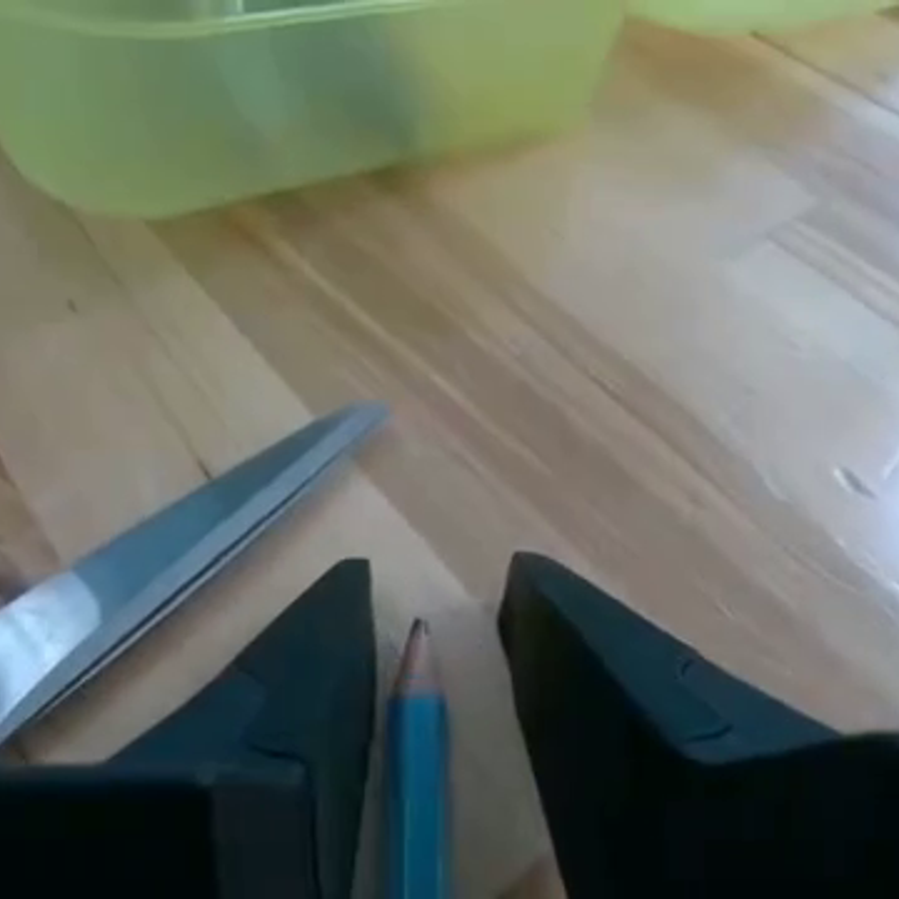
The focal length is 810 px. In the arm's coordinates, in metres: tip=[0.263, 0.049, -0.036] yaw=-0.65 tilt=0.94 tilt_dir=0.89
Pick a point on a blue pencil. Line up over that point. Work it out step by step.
Blue pencil: pixel (413, 747)
Going straight down, the gripper lands at: (438, 590)
Offset right in the image ≈ -0.005 m
Offset up in the image ≈ -0.023 m
Image right, in the arm's axes = (cos(yaw), sin(yaw)) = (cos(-0.65), sin(-0.65)) = (0.796, -0.605)
Image up, in the arm's axes = (-sin(yaw), cos(yaw)) = (0.605, 0.796)
Move = offset right × image right + offset up × image up = -0.005 × (0.796, -0.605) + (-0.023) × (0.605, 0.796) = (-0.018, -0.015) m
Target = tip + move = (0.263, 0.049) + (-0.018, -0.015) = (0.245, 0.034) m
Distance to move = √((-0.018)² + (-0.015)²) = 0.023 m
Lined up before moving (within 0.02 m)? 0.023 ≥ 0.02, so no
